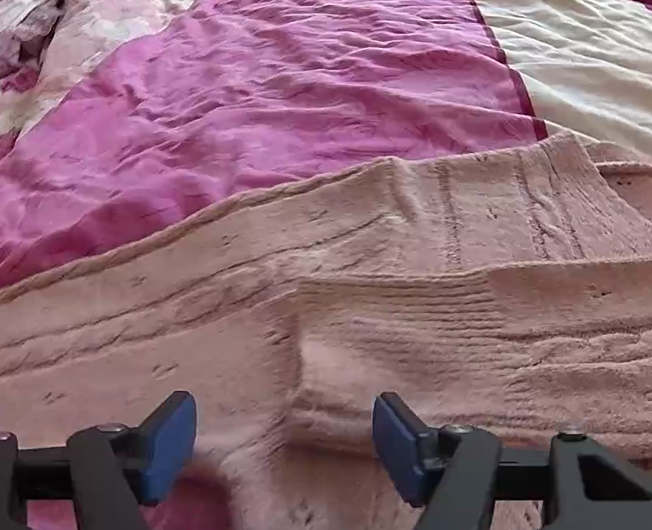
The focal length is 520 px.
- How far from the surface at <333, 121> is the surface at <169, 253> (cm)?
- 17.3 cm
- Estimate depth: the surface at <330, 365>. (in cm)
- 18.3 cm
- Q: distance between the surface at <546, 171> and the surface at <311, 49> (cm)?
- 29.3 cm
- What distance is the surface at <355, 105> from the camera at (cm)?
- 38.0 cm
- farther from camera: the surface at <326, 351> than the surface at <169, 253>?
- Nope
